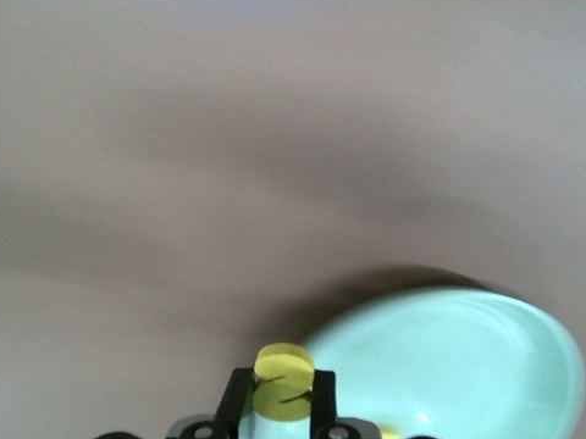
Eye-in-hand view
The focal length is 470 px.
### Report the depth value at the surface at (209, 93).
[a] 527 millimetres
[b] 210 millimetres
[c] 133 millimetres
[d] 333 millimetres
[b]

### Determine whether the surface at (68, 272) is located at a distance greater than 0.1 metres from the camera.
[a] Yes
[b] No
[a]

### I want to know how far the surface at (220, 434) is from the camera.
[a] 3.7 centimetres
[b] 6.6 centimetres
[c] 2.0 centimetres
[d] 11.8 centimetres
[d]

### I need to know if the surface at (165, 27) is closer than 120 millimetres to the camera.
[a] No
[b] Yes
[a]

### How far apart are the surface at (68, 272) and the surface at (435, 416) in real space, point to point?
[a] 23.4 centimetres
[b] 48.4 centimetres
[a]

